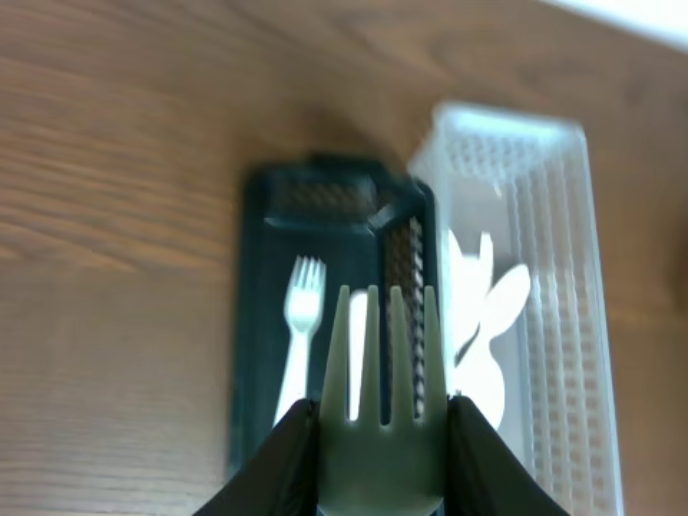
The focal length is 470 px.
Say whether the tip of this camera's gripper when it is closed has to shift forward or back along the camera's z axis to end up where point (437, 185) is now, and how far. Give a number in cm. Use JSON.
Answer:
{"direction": "forward", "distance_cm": 21.4}

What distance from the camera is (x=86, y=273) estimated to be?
330 mm

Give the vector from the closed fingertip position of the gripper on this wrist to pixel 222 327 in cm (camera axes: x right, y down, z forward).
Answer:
(-9.2, 1.7, 25.0)

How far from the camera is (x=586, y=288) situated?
0.34 m

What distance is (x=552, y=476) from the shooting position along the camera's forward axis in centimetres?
36.1

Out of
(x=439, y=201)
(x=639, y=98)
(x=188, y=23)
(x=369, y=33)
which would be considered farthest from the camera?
(x=639, y=98)

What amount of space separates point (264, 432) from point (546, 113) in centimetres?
39.5

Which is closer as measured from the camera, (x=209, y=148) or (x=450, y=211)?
(x=209, y=148)

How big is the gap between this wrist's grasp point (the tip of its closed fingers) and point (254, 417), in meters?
0.26

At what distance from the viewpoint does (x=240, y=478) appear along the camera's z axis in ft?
0.21

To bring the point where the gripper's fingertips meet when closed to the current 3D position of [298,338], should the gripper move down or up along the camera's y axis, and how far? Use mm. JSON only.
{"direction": "down", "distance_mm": 27}

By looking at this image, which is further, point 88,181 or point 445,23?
point 445,23

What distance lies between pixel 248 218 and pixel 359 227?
0.288 feet

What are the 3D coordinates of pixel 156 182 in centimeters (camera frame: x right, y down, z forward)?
(-13.8, -5.6, 35.3)

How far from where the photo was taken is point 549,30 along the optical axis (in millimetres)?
479

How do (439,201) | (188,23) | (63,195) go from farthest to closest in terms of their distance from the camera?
(188,23)
(63,195)
(439,201)

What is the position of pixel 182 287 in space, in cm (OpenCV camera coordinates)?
(-11.6, 2.1, 34.3)

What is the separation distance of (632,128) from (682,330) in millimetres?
220

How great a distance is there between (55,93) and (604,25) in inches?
21.35

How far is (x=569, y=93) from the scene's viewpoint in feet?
1.54

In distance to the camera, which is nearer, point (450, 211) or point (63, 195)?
point (63, 195)

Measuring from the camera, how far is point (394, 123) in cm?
41.2

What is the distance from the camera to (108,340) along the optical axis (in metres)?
0.33

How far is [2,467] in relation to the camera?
0.30 m

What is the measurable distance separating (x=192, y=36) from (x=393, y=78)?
172 mm

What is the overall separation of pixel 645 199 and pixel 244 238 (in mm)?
412

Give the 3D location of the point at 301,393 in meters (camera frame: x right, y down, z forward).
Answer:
(-0.031, 0.100, 0.347)
